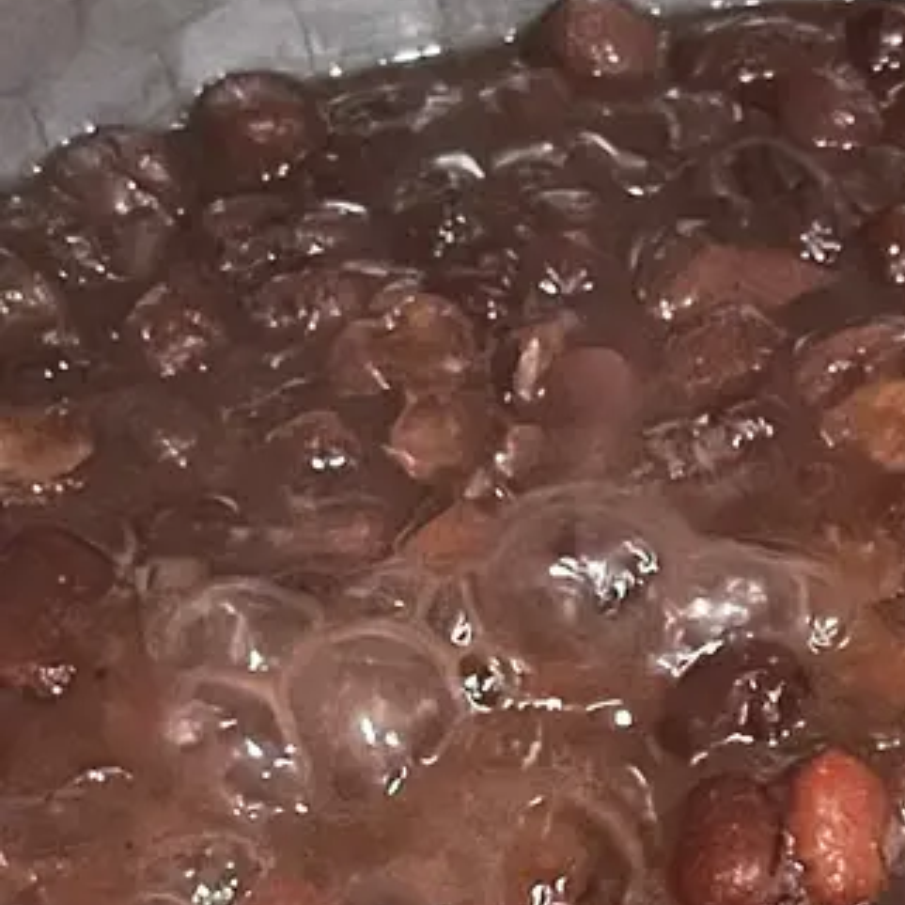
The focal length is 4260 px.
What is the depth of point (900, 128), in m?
0.316
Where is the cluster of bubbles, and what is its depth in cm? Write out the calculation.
Location: (429, 635)
Edge pixels: (164, 720), (841, 573)
Size in pixels = sqrt((841 - 164)^2 + (720 - 573)^2) = 693 px
Physical size ≈ 4.6 cm
Depth = focal length * physical size / size in pixels = 4260 * 4.6 / 693 = 28.3 cm
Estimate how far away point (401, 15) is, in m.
0.321
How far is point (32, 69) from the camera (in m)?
0.312
